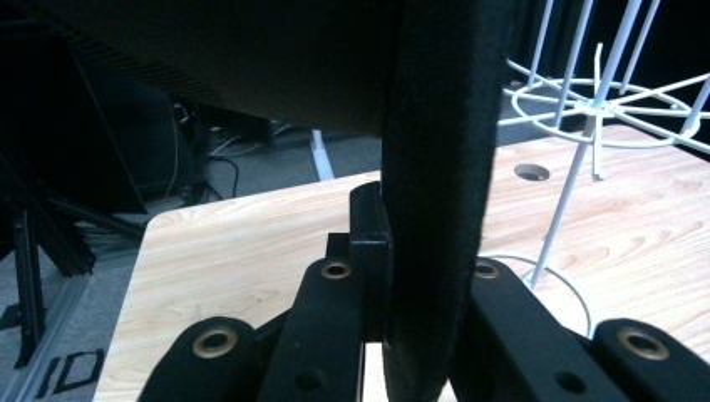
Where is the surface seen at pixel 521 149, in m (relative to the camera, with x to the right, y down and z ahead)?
(0.271, -0.084, 0.590)

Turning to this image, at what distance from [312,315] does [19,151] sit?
132.2 cm

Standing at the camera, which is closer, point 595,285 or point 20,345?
point 595,285

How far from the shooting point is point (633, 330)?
60mm

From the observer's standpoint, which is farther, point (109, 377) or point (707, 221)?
point (707, 221)

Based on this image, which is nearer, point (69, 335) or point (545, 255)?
point (545, 255)

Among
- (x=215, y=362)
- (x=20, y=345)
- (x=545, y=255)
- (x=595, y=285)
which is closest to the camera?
(x=215, y=362)

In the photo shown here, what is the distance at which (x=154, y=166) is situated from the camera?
50.27 inches

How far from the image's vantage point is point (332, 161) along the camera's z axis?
1.75 meters

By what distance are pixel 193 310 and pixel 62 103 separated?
3.386ft

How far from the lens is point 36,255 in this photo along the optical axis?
3.485 feet

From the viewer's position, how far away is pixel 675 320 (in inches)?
12.89

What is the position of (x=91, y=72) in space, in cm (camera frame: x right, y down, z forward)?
(-78.5, -38.2, 107.1)

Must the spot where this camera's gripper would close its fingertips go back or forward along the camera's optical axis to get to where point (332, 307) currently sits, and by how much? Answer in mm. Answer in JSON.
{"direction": "back", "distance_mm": 46}

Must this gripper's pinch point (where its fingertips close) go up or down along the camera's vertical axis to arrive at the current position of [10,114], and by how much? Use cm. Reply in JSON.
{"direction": "up", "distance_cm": 24.5}

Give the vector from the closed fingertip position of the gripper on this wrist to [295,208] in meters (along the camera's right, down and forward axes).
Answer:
(-0.091, 0.008, 0.386)

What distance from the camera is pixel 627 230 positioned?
0.43 meters

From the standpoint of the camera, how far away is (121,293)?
1.16 metres

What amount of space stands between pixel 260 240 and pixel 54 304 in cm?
111.2

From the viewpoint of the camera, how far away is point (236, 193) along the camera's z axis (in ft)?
5.21

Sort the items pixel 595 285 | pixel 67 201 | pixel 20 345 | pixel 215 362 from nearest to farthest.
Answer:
1. pixel 215 362
2. pixel 595 285
3. pixel 20 345
4. pixel 67 201

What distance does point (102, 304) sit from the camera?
1.13 m

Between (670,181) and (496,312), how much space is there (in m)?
0.60

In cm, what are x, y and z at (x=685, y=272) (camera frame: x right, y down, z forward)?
(34.0, 7.3, 37.1)

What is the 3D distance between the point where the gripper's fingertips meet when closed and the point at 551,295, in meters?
0.32

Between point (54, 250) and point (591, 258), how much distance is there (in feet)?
4.75

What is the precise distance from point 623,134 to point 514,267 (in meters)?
0.40
